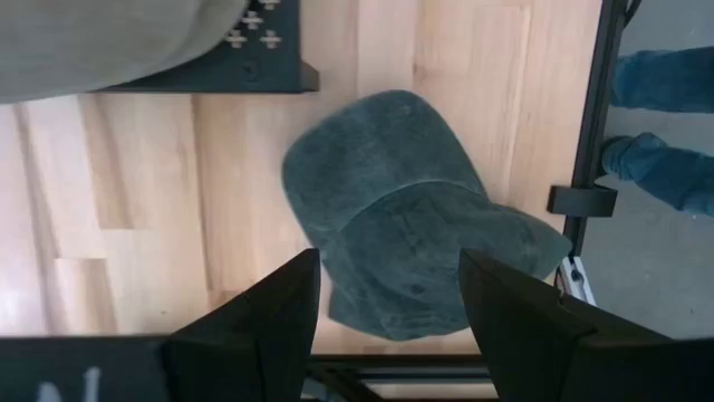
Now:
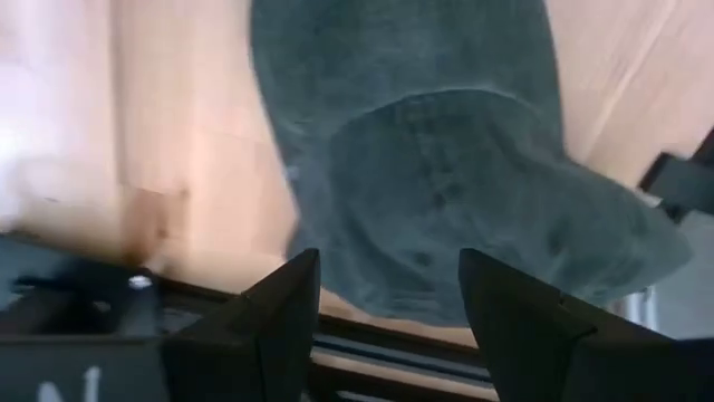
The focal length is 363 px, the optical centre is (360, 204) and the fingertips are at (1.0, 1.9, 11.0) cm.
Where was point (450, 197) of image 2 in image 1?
[419, 246]
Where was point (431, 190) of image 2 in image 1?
[408, 245]
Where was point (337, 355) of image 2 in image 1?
[382, 384]
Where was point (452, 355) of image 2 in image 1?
[460, 363]
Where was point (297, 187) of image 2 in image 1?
[329, 264]
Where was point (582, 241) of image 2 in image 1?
[499, 253]
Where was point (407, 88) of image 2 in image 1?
[381, 192]
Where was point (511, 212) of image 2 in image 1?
[452, 247]
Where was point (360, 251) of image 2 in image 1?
[376, 292]
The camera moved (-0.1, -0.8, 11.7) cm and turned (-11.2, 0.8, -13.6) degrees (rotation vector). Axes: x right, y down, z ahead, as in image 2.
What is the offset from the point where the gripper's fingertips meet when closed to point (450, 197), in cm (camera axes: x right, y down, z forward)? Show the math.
In image 1: (419, 246)
Lens distortion: small
Without the rotation = (419, 246) rotated by (11.2, -0.8, 13.6) degrees = (410, 187)
Shift in x = 410 - 450 = -40 px
Pixels from centre = 410 - 360 = 50 px
Depth = (focal length * move right - pixels from centre * move ahead) / shift = (363 * (-0.1) - 50 * 11.7) / (-40) = (-36.3 - 585) / (-40) = -621.3 / (-40) = 15.5 cm
Right of the camera = (x - centre x) * depth / focal length = (450 - 360) * 15.5 / 363 = 3.8 cm
Down from the camera = (y - centre y) * depth / focal length = (197 - 204) * 15.5 / 363 = -0.3 cm
Offset = (right, down, depth) - fingertips = (3.8, -0.3, 15.5) - (1.0, 1.9, 11.0) = (2.8, -2.2, 4.5) cm
Would closing now pinch that exact spot? no
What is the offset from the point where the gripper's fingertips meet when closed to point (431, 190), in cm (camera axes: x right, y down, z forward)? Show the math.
In image 1: (408, 245)
Lens distortion: small
Without the rotation = (408, 245) rotated by (11.2, -0.8, 13.6) degrees = (400, 184)
Shift in x = 400 - 431 = -31 px
Pixels from centre = 400 - 360 = 40 px
Depth = (focal length * move right - pixels from centre * move ahead) / shift = (363 * (-0.1) - 40 * 11.7) / (-31) = (-36.3 - 468) / (-31) = -504.3 / (-31) = 16.3 cm
Right of the camera = (x - centre x) * depth / focal length = (431 - 360) * 16.3 / 363 = 3.2 cm
Down from the camera = (y - centre y) * depth / focal length = (190 - 204) * 16.3 / 363 = -0.6 cm
Offset = (right, down, depth) - fingertips = (3.2, -0.6, 16.3) - (1.0, 1.9, 11.0) = (2.2, -2.5, 5.3) cm
Would closing now pinch that exact spot? no
